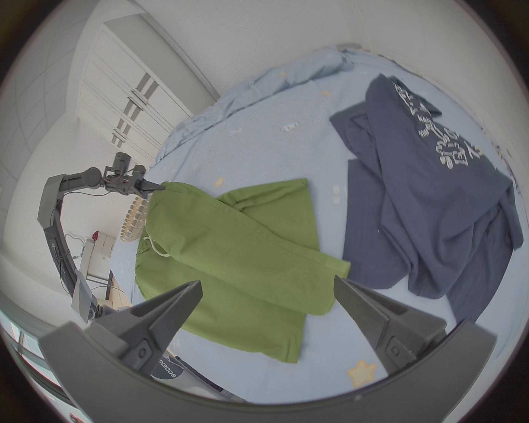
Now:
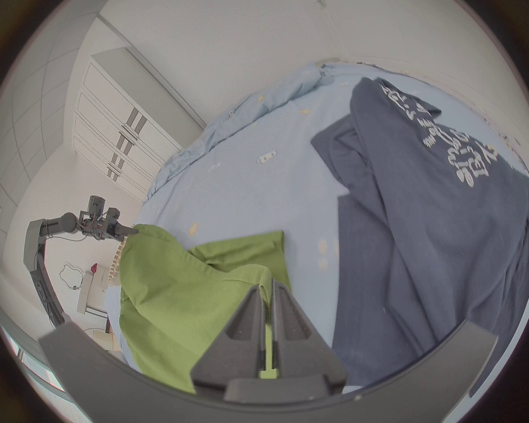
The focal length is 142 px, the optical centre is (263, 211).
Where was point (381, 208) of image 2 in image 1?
[378, 168]
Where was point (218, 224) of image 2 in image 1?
[247, 176]
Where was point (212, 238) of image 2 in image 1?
[241, 187]
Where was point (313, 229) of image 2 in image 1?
[329, 179]
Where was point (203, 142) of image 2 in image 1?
[221, 109]
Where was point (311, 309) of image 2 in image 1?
[328, 230]
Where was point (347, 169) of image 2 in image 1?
[357, 142]
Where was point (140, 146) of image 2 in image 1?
[149, 111]
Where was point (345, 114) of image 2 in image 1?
[360, 100]
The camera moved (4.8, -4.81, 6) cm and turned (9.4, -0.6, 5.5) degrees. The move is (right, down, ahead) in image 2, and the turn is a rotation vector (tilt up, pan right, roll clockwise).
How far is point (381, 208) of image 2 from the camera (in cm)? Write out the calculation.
In image 1: (378, 168)
Lens distortion: too large to triangulate
Depth by eye ≈ 12.1 cm
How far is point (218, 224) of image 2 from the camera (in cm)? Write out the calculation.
In image 1: (247, 176)
Lens distortion: small
Without the rotation = (247, 176) rotated by (-9.4, 0.6, -5.5) degrees = (247, 202)
Shift in x = 247 - 218 = 29 px
Pixels from centre = 247 - 263 = -16 px
Depth = (focal length × move right - pixels from centre × move ahead) / shift = (142 × 4.8 - (-16) × 6) / 29 = (681.6 - (-96)) / 29 = 777.6 / 29 = 26.8 cm
